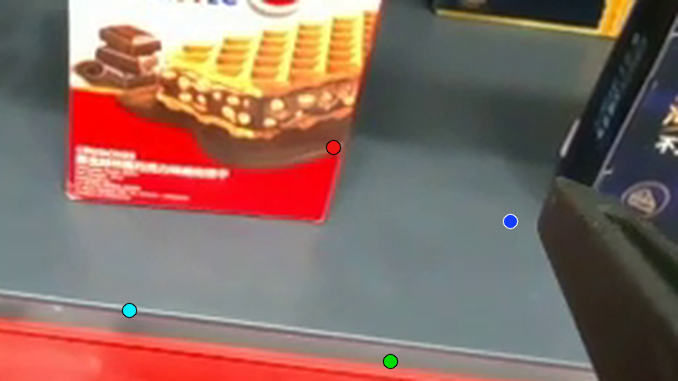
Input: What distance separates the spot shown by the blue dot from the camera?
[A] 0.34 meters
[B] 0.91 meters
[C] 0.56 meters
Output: [A]
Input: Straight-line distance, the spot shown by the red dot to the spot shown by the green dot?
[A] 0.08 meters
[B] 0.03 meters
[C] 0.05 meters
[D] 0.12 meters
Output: [A]
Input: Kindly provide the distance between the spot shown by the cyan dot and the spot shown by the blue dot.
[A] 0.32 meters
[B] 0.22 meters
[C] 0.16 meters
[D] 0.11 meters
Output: [C]
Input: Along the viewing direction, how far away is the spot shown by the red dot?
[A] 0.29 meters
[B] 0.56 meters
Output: [A]
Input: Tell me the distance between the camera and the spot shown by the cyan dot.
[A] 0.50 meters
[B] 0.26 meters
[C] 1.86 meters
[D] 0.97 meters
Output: [B]
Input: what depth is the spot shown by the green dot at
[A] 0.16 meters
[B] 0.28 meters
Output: [B]
